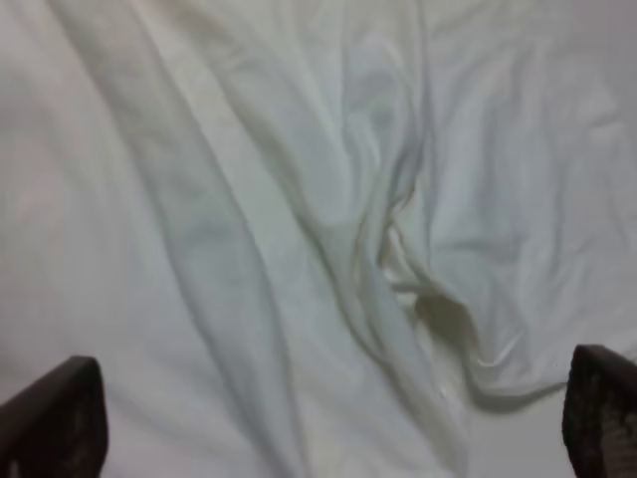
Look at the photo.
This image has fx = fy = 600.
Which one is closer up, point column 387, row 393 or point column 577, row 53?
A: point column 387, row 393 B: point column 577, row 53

A

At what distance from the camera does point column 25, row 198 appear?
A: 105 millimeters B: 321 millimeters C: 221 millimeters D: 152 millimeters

B

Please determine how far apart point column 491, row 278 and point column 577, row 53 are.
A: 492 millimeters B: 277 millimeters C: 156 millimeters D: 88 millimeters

C

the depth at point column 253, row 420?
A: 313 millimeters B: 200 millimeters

A

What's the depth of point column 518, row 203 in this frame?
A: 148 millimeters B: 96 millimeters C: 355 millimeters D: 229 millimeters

C

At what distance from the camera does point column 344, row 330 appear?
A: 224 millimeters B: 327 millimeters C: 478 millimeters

B

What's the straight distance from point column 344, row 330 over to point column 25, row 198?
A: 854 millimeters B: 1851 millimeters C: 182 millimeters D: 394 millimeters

C

